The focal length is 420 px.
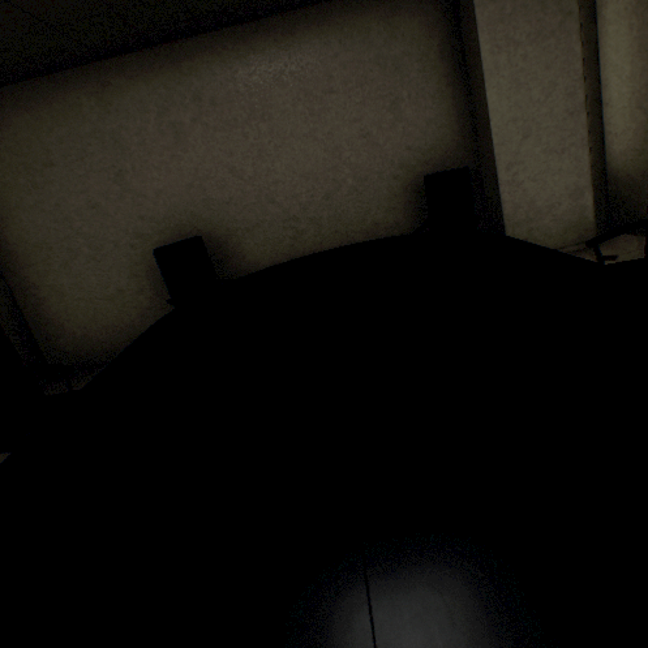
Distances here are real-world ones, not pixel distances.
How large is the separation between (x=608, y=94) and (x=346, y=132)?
279cm

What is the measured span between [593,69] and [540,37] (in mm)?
938

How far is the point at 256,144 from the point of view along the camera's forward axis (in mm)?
4335

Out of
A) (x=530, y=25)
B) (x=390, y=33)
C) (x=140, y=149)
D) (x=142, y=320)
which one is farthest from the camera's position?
(x=142, y=320)

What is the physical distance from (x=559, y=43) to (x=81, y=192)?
16.6 ft

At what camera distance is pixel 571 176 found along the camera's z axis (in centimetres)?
413

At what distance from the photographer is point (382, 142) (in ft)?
14.3

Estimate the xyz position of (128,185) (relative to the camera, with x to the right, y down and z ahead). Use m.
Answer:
(-2.07, -1.50, 4.46)

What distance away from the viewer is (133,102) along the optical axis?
13.7 feet

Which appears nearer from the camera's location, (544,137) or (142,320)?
(544,137)

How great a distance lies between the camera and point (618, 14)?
3677mm

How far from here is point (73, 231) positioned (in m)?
4.61

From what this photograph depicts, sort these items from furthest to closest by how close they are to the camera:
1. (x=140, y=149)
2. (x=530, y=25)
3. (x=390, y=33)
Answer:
(x=140, y=149), (x=390, y=33), (x=530, y=25)

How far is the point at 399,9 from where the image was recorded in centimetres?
393

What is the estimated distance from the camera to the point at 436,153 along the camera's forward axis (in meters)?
4.40

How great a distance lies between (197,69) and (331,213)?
196 centimetres

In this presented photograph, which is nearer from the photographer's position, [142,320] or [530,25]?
[530,25]

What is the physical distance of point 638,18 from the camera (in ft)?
11.4

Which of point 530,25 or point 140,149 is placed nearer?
point 530,25

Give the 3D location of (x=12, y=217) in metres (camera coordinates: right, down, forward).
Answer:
(-3.31, -1.17, 4.54)

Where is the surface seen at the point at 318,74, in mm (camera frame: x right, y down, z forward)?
(-44, -2578, 4116)

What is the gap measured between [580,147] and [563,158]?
0.64 ft

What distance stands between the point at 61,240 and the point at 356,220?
3.23 m
